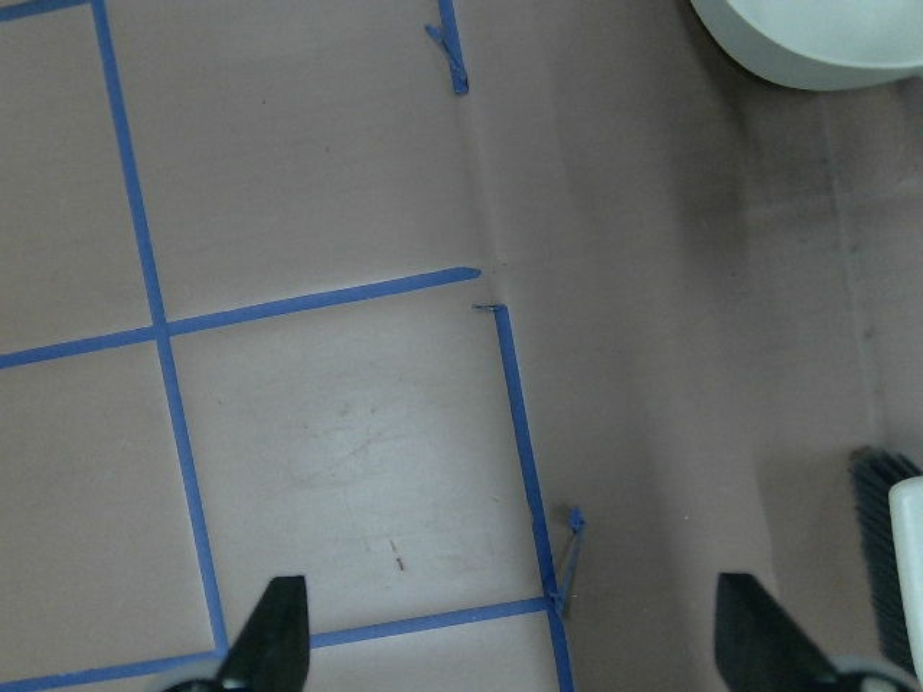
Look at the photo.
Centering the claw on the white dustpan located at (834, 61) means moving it 19.1 cm to the right and 19.3 cm up.
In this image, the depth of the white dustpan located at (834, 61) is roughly 37.1 cm.
